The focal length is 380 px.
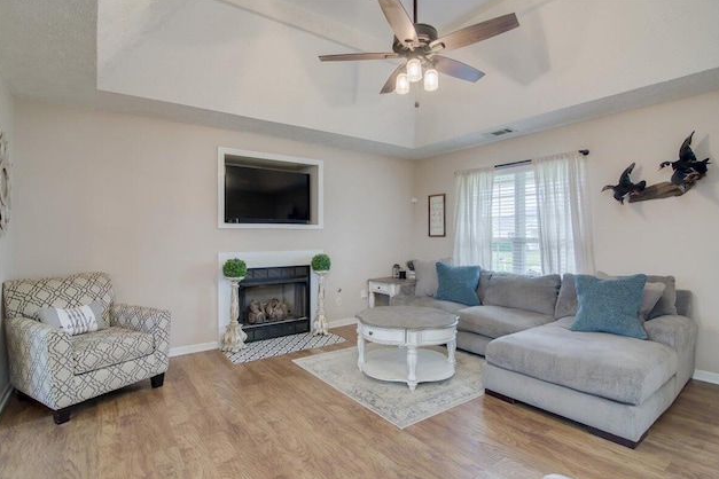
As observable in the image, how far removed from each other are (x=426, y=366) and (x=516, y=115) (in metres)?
2.82

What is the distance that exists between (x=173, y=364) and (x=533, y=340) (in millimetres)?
3338

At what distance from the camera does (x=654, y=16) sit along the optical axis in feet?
9.70

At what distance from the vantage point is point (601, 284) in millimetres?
3128

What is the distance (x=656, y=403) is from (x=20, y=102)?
5.51 m

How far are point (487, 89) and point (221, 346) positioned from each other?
4192mm

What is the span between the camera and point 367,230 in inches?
222

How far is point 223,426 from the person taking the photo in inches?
100

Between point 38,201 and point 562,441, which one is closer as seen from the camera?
point 562,441

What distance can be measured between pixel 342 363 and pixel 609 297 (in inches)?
95.3

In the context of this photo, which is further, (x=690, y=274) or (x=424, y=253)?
(x=424, y=253)

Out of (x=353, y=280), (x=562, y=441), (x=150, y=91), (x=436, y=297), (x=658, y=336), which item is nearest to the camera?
(x=562, y=441)

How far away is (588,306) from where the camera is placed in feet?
10.2

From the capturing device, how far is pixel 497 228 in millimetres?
4957

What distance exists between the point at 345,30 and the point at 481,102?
68.3 inches

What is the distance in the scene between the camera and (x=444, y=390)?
10.1 ft

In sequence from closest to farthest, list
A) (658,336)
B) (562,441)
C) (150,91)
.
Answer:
(562,441), (658,336), (150,91)

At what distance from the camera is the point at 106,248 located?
3.69m

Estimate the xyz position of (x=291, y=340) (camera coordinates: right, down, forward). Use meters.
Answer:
(-0.82, 1.23, 4.54)

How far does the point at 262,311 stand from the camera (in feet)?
15.4

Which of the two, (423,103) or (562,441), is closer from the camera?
(562,441)

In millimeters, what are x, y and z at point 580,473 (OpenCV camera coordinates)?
(1196, 1267, 2027)

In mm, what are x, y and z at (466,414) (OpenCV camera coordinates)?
(769, 1259, 2704)
